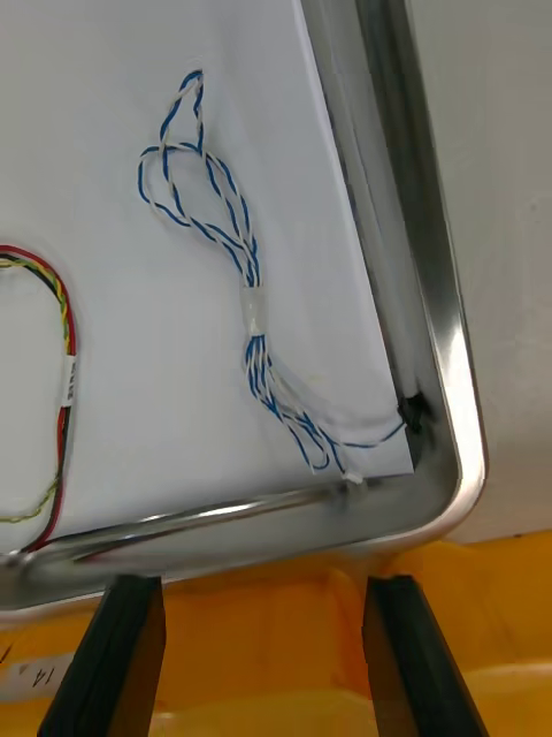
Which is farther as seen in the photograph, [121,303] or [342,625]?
[342,625]

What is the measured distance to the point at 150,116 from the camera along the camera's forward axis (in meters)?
0.14

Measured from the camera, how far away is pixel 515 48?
134 millimetres

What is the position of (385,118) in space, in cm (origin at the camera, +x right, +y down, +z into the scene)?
(3.1, -6.5, 11.8)

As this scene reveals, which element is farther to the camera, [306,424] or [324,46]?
[306,424]

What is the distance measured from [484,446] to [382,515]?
53mm

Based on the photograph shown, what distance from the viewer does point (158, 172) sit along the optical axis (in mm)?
152

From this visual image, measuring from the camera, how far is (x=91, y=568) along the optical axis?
0.721 ft

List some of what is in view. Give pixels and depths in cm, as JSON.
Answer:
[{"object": "white tag", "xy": [69, 379], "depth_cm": 18.9}]

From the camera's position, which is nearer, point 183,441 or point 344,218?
point 344,218

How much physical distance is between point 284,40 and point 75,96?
6.8 centimetres

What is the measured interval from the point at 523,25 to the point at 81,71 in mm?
134

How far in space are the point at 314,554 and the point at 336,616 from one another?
0.05 m

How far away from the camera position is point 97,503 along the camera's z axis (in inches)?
8.70

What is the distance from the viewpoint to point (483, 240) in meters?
0.16

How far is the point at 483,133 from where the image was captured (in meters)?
0.14

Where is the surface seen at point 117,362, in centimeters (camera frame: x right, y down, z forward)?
(-6.1, -0.2, 18.5)

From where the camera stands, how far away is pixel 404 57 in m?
0.11
